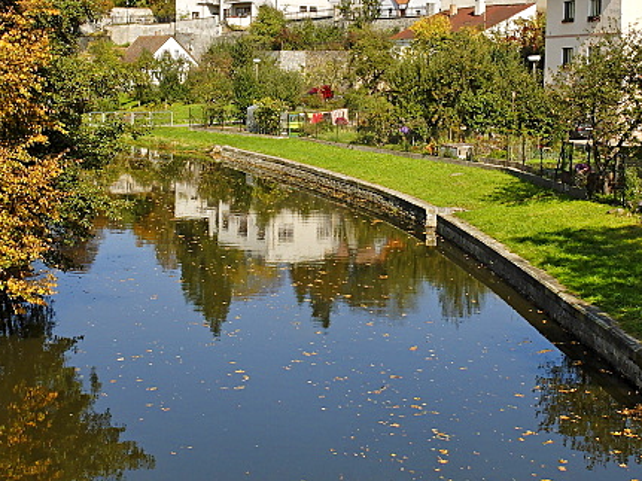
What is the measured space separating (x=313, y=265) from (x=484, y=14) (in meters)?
43.7

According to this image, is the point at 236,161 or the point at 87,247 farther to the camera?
the point at 236,161

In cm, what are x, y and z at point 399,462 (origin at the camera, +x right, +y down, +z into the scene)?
(85, 236, 1104)

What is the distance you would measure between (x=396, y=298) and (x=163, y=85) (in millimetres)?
50900

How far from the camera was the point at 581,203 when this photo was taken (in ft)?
78.1

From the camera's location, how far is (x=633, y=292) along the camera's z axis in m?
15.7

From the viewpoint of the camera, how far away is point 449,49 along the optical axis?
37416mm

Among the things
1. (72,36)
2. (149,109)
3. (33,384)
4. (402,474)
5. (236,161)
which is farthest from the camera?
(149,109)

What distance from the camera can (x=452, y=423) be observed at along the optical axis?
12.2 m

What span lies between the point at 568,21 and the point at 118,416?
33.4m

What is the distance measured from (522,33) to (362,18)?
21.1m

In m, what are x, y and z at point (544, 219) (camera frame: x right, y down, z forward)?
(5.01, -0.49, 22.54)

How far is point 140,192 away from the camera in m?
34.2

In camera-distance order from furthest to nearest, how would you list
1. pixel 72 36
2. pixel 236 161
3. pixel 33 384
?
pixel 236 161
pixel 72 36
pixel 33 384

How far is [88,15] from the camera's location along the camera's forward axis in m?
23.1

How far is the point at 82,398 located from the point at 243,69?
4081 cm

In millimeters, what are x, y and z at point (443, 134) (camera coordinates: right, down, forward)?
(4526, -3934, 36962)

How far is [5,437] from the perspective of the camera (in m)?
12.0

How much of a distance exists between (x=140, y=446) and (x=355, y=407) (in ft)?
8.95

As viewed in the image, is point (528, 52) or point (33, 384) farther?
point (528, 52)

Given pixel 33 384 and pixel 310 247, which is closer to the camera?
pixel 33 384

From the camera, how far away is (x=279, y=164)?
3957cm

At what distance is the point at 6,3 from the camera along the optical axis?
52.3ft
